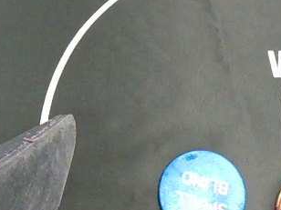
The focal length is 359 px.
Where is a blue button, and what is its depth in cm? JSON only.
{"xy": [202, 193], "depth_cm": 19.8}
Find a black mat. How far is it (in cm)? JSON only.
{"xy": [127, 42], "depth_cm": 24.8}
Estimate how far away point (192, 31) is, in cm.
25.9
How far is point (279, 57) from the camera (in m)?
0.255
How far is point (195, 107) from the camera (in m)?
0.229
